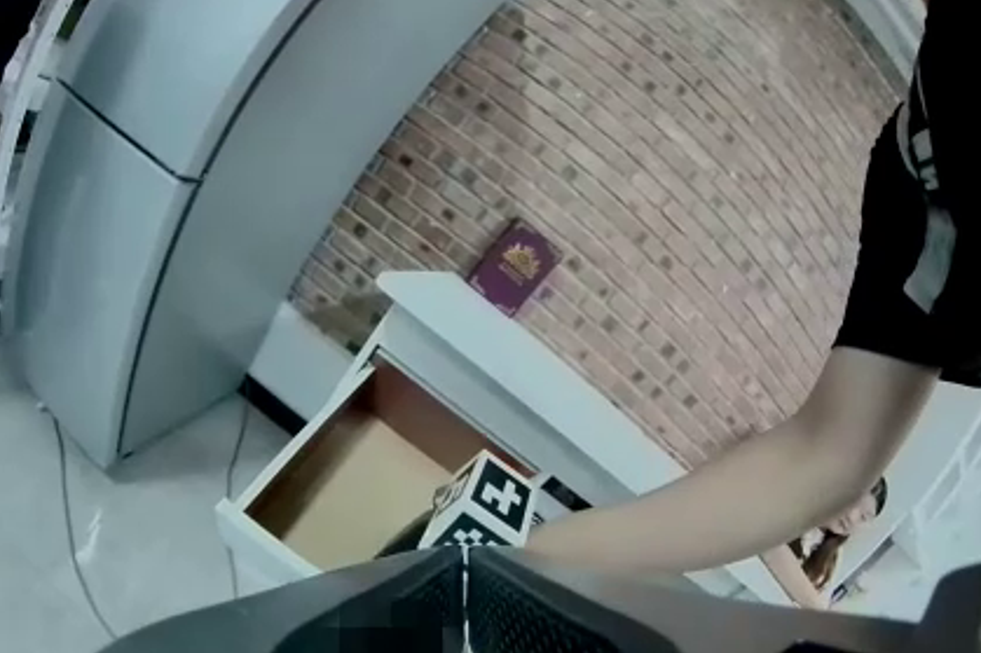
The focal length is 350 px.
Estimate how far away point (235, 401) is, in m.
1.04
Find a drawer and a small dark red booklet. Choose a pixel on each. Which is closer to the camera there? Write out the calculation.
Drawer: pixel (364, 471), depth ≈ 51.2 cm
Small dark red booklet: pixel (520, 263), depth ≈ 89.0 cm
Compare the depths: 51.2 < 89.0
Answer: drawer
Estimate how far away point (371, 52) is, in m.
0.50
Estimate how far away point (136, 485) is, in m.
0.64
